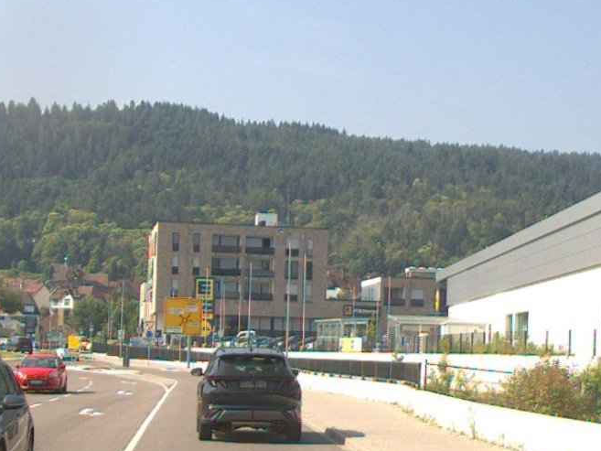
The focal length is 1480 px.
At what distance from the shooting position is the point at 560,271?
74.2 metres

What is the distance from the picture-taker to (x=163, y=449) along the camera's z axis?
23242 millimetres

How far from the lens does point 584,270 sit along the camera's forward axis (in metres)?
68.3

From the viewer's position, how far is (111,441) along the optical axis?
25.4 m

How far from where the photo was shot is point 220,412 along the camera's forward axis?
25.7 m

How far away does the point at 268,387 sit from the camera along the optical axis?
2557 cm
